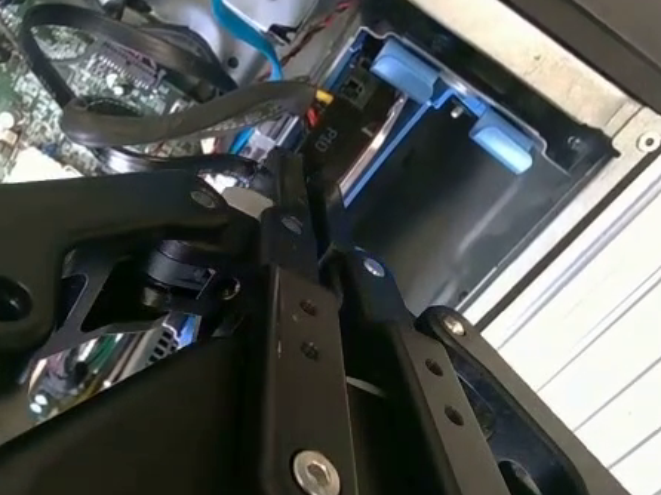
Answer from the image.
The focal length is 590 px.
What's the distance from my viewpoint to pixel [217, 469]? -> Around 7.0 centimetres.
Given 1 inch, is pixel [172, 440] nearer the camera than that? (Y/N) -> N.
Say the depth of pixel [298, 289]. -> Around 9.8 centimetres.
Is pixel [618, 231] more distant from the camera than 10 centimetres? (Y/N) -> Y.
